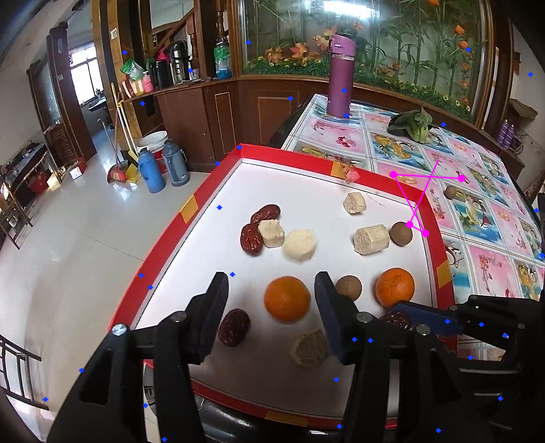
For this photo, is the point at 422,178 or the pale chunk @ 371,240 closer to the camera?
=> pale chunk @ 371,240
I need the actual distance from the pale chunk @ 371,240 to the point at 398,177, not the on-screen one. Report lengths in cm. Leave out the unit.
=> 19.3
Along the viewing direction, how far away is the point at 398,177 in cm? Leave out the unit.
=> 29.0
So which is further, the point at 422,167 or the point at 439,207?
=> point at 422,167
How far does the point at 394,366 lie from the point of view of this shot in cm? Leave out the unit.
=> 11.3
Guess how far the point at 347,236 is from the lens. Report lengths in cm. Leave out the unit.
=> 20.0
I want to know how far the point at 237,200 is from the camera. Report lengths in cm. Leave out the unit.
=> 23.0
